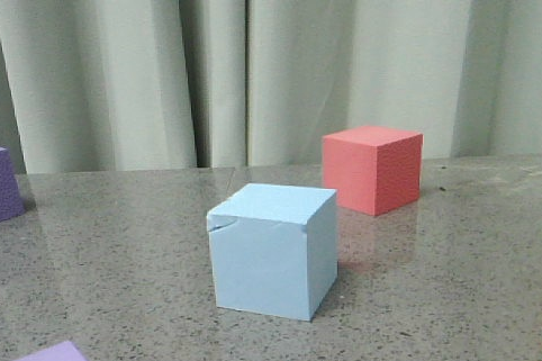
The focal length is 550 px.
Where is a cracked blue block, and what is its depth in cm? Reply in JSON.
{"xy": [272, 251], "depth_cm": 30.6}
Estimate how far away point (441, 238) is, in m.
0.412
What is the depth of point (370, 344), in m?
0.290
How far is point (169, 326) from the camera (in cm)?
31.6
